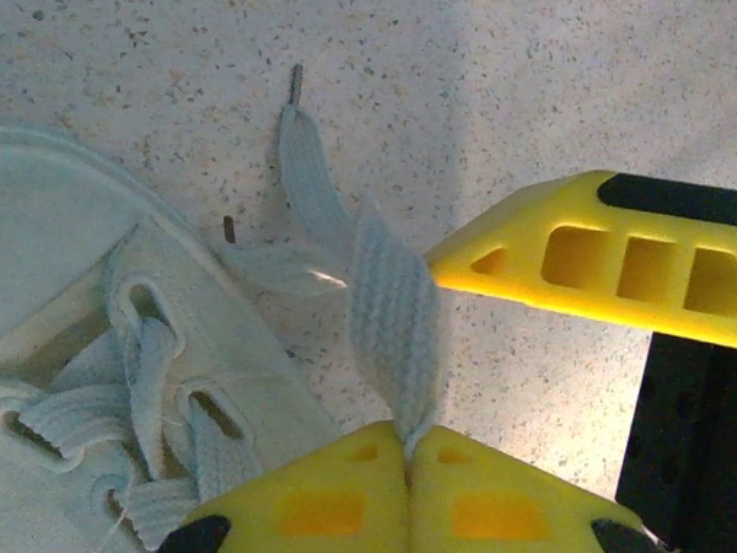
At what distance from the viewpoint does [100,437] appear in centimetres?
14.1

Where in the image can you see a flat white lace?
(393,301)

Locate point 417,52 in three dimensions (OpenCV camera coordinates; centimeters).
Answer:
(2.2, -10.2, 25.3)

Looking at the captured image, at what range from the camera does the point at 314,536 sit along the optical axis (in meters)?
0.062

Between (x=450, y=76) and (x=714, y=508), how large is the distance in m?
0.206

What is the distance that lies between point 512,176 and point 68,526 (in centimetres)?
22.7

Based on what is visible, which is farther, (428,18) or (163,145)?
(428,18)

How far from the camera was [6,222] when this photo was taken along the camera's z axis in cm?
13.8

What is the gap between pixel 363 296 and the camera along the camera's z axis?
106 millimetres

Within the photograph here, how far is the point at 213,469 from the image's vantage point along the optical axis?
144 millimetres

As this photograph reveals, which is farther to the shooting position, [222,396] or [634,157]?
[634,157]

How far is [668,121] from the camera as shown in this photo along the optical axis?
340 mm

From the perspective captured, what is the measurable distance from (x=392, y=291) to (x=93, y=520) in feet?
0.348

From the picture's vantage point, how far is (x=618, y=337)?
31.4cm

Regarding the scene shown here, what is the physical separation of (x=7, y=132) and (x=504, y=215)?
125 millimetres

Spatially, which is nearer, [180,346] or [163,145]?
[180,346]

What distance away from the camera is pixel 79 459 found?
0.470 feet

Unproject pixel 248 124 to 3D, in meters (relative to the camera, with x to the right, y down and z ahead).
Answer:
(-0.046, -0.059, 0.217)
